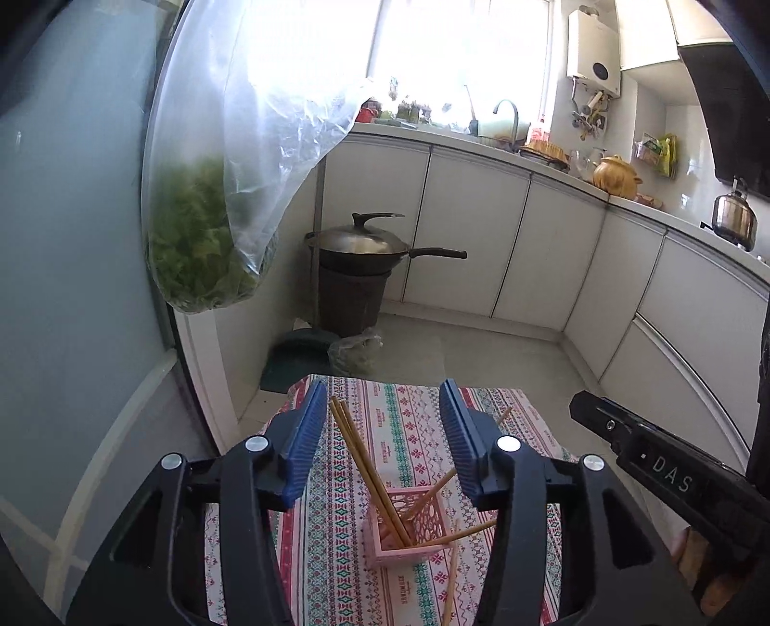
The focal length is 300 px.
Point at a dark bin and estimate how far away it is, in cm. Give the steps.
Position in the image: (349, 301)
Endpoints: (318, 300), (380, 305)
Size in pixels = √((380 − 318)² + (305 − 300)²) = 62 px
True size ≈ 21.7 cm
Distance = focal length × true size / size in pixels = 300 × 21.7 / 62 = 105.0 cm
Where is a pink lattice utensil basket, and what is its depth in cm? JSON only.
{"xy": [429, 525], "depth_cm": 27.3}
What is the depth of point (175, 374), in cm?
27.6
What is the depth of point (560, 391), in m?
1.015
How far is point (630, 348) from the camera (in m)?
0.788
